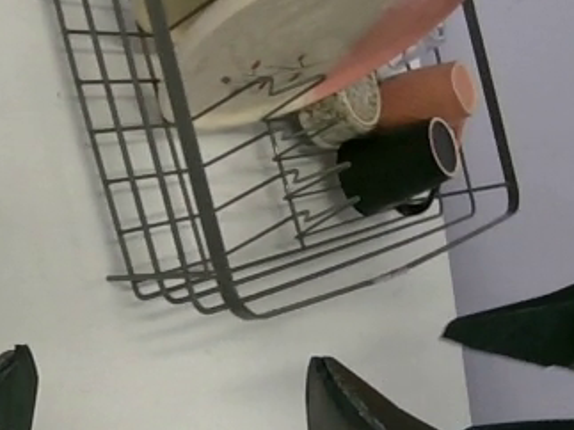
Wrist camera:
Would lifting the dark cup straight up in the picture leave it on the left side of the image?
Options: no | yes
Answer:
no
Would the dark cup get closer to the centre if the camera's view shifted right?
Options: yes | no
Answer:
yes
